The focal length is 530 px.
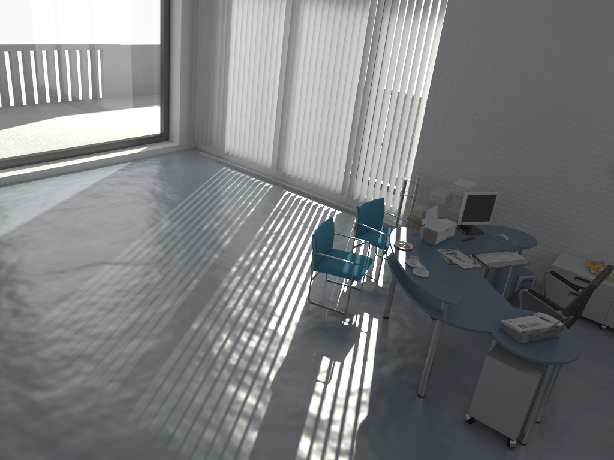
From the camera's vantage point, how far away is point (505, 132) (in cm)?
581

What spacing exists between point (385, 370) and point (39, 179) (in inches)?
212

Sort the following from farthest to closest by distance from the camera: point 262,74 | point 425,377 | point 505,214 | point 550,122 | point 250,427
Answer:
point 262,74
point 505,214
point 550,122
point 425,377
point 250,427

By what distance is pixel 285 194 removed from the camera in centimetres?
768

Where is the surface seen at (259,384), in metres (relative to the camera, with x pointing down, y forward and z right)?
(1.17, 4.00, -0.35)

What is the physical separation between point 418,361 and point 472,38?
11.6 ft

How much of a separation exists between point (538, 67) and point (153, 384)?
4.72 m

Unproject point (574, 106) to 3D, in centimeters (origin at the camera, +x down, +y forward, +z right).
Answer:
(-124, 533, 268)

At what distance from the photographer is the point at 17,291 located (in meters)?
4.73

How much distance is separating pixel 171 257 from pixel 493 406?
11.3ft

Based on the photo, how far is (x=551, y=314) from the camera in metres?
4.63

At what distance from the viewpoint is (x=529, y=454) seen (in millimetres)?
3679

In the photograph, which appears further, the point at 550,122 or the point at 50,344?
the point at 550,122

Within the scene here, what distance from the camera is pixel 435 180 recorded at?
6294 millimetres

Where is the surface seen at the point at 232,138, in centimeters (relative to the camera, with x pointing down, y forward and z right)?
(-146, 851, -118)

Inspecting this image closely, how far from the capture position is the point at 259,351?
172 inches

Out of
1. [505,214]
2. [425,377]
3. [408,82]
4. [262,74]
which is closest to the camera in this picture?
[425,377]

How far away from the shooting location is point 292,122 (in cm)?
761

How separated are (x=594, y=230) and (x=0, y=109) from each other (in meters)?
7.20

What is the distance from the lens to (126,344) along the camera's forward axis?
4247 mm

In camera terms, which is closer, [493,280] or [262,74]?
[493,280]

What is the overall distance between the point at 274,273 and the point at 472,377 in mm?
2201

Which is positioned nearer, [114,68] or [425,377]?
[425,377]
